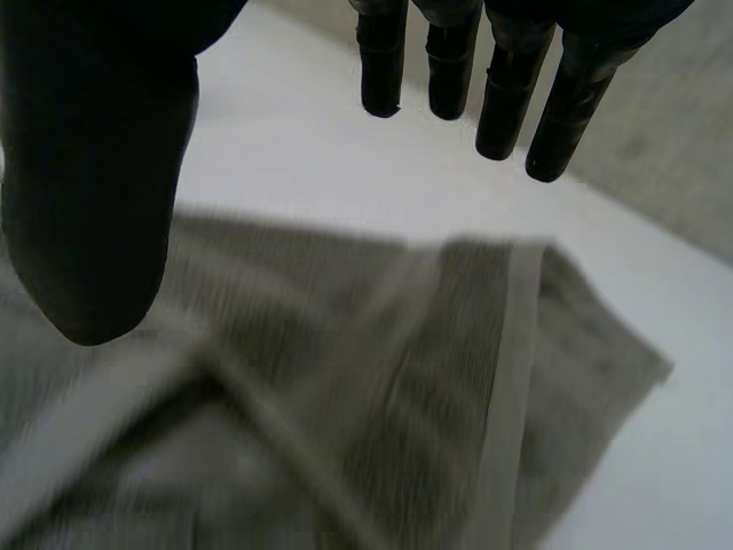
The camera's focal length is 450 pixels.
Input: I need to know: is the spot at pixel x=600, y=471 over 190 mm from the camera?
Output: yes
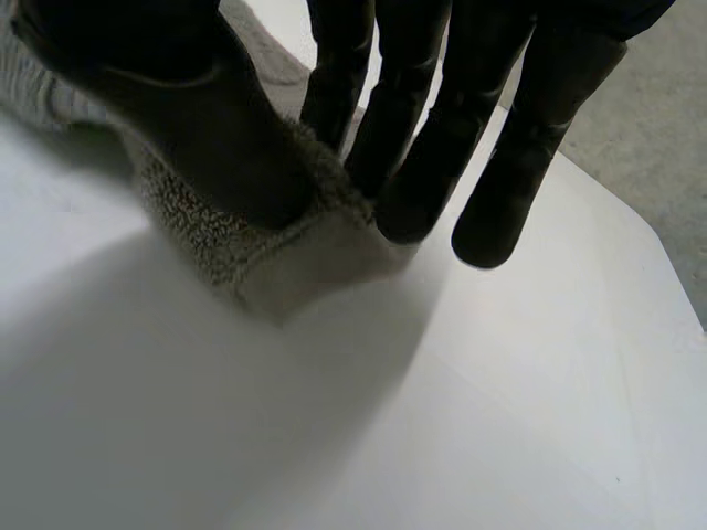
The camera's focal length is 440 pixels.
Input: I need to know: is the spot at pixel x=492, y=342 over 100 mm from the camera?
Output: yes
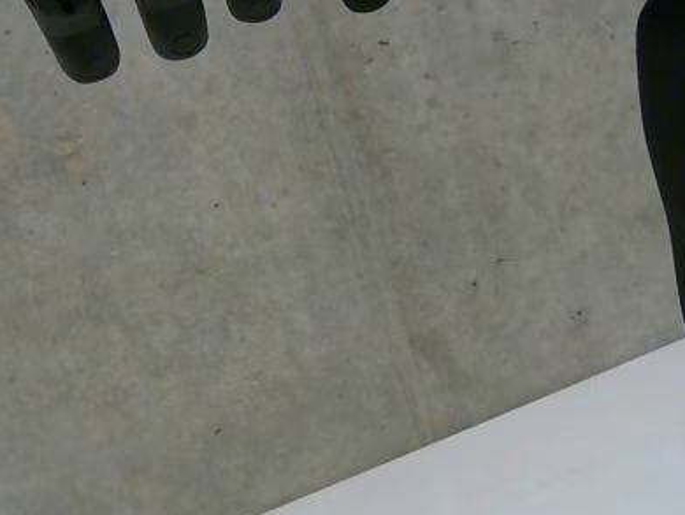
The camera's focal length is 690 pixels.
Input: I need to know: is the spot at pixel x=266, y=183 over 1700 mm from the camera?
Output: no
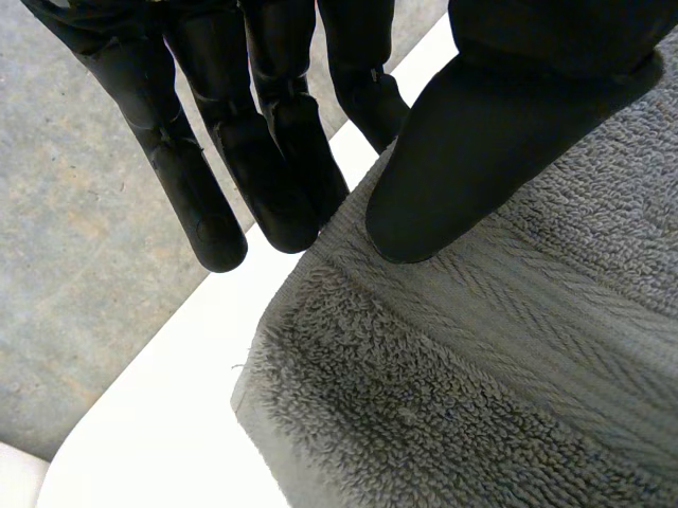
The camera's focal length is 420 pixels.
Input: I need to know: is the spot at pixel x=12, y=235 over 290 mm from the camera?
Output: yes
